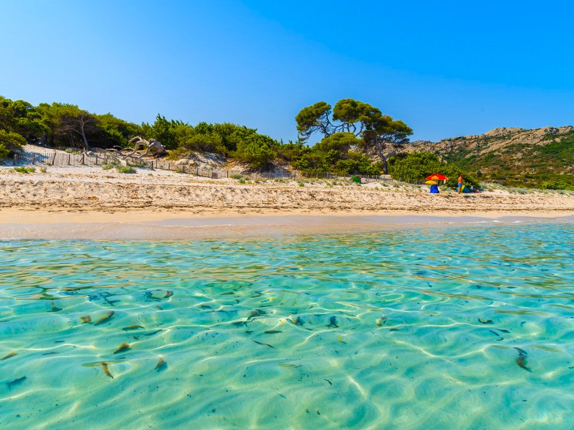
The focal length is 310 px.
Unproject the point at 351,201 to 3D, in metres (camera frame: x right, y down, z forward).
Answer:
(4.15, -0.86, 20.05)

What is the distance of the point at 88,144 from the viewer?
117ft

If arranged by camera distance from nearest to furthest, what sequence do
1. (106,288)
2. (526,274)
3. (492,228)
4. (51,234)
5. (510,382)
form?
(510,382)
(106,288)
(526,274)
(51,234)
(492,228)

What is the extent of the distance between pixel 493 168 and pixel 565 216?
2502 inches

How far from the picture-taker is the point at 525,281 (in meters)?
4.41

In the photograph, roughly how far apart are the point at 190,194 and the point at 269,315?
14691mm

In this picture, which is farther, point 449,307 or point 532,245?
point 532,245

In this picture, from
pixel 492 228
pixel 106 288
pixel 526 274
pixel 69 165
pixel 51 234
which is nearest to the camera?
pixel 106 288

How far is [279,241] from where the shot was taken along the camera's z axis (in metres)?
7.69

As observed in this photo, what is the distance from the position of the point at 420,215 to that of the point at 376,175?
19.4m

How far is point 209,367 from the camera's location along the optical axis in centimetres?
204

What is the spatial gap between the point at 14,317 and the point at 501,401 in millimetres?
3764

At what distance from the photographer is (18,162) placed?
2342cm

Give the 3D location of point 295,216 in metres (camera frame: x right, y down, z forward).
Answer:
(0.34, 0.07, 13.07)

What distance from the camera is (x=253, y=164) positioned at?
3309 centimetres

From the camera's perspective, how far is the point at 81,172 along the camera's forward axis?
22.0m

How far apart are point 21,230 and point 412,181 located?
33.6 metres

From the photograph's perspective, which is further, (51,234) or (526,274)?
(51,234)

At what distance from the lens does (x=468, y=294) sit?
12.5 feet

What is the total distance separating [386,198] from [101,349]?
2163cm

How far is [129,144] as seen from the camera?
36.7 metres

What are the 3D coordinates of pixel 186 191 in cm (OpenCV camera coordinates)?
(-559, -128, 1667)

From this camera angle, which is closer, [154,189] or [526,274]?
[526,274]
